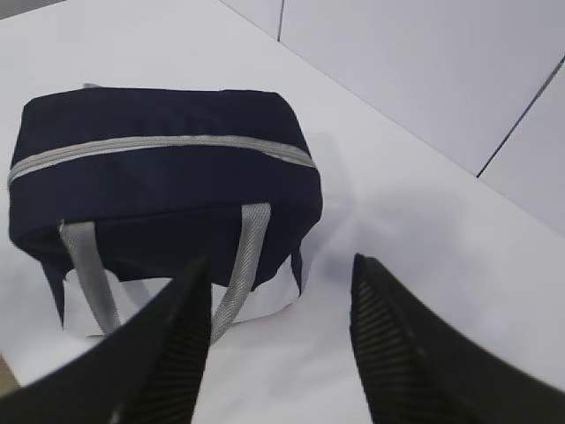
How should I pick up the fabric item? Pinch a grey strap and lift gently.
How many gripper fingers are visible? Two gripper fingers are visible.
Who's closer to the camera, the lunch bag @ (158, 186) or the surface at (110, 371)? Comparing how far the lunch bag @ (158, 186) and the surface at (110, 371) are from the camera, the nearer is the surface at (110, 371).
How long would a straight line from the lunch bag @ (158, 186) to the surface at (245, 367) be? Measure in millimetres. The distance from the lunch bag @ (158, 186) to the surface at (245, 367) is 232 mm.
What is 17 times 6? It's 102.
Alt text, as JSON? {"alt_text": "A navy fabric item with grey bands on a white surface, with dark gripper fingers in front."}
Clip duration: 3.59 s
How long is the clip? The clip is 3.59 s long.
